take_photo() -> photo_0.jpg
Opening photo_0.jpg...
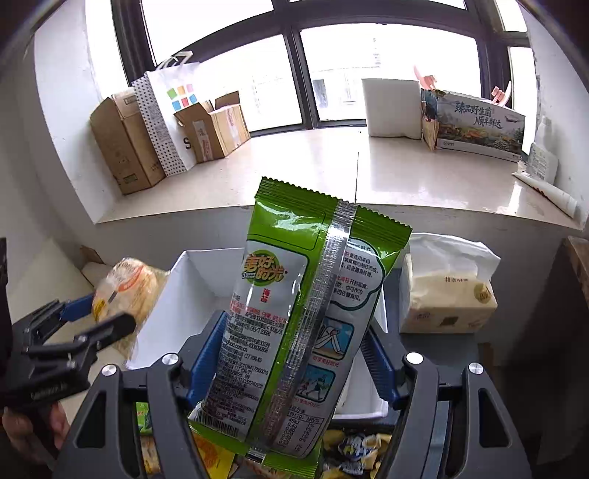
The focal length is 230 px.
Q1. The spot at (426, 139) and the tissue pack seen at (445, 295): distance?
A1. ~45.2cm

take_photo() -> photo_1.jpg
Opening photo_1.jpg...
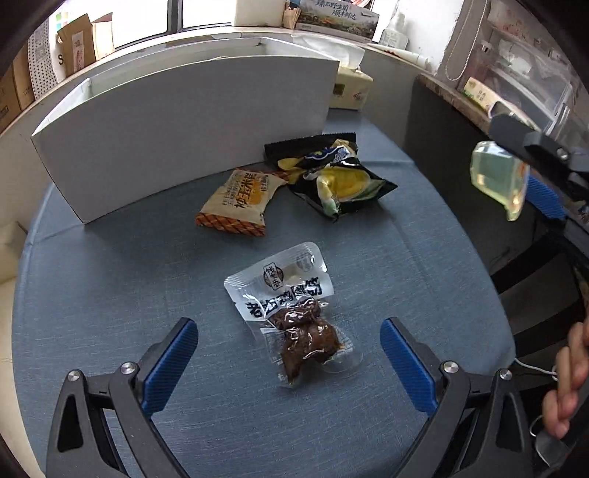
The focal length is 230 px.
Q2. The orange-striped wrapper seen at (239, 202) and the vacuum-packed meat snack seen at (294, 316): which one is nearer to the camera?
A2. the vacuum-packed meat snack

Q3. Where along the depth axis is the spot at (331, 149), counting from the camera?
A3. ~19.3cm

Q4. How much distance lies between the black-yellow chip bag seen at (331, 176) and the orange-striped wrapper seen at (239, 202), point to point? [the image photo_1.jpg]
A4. ~8.0cm

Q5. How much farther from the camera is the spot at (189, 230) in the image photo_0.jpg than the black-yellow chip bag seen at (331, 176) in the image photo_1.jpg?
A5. 29.0cm

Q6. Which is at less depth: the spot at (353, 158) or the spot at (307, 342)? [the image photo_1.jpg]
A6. the spot at (307, 342)

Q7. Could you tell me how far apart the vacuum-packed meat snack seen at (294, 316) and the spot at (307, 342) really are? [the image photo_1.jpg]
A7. ~1.9cm

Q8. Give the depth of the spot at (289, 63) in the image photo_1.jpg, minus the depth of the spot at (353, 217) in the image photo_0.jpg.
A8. 4.4cm

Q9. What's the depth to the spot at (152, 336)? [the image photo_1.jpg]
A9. ~13.0cm

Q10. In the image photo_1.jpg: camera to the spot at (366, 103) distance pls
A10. ~46.8cm

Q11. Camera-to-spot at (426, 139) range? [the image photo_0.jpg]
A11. ~46.2cm

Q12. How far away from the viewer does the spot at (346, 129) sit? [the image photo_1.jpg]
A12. ~30.2cm

